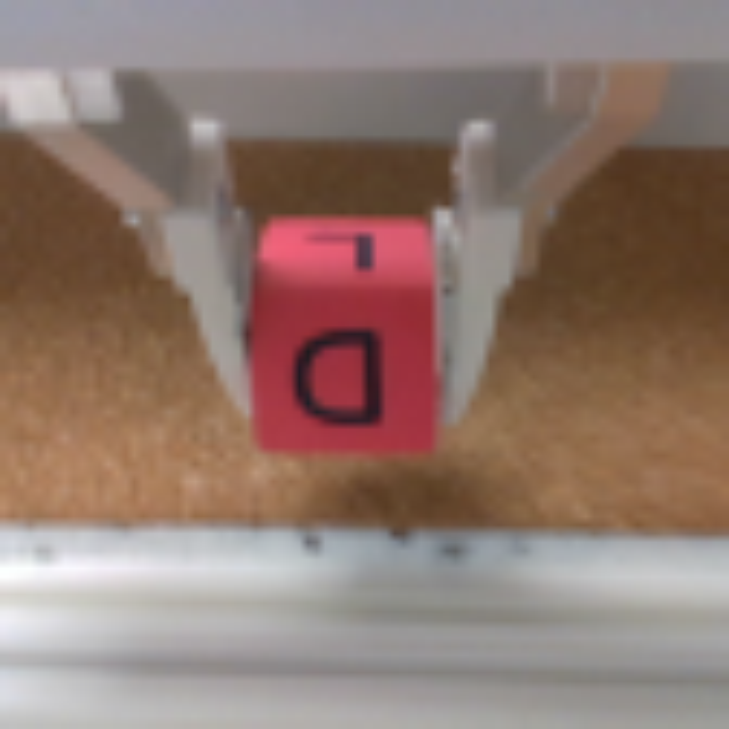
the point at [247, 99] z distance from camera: 0.47 m.
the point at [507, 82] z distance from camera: 0.46 m.
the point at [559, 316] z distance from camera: 0.31 m.
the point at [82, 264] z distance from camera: 0.34 m.
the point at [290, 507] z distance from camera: 0.23 m.
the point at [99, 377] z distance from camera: 0.27 m.
